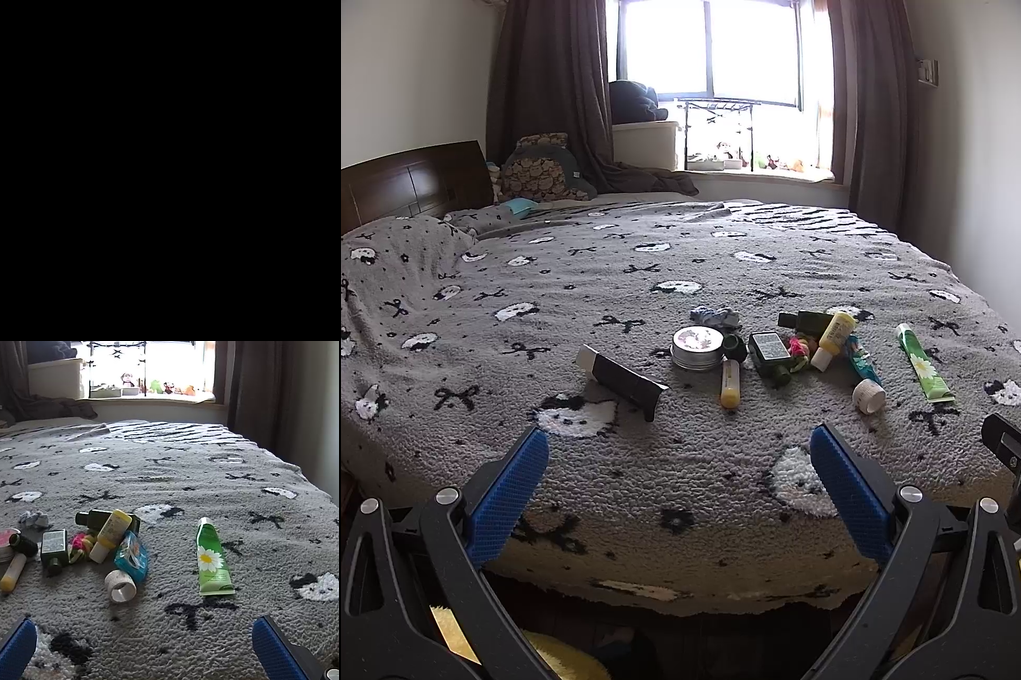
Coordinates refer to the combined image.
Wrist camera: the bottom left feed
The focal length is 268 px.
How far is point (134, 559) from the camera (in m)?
0.337
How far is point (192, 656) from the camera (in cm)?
25.6
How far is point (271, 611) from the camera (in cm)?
29.3
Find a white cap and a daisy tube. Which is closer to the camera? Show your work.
White cap: pixel (121, 586), depth ~ 31.9 cm
Daisy tube: pixel (211, 558), depth ~ 37.4 cm
Depths: 31.9 < 37.4
Closer to the camera: white cap
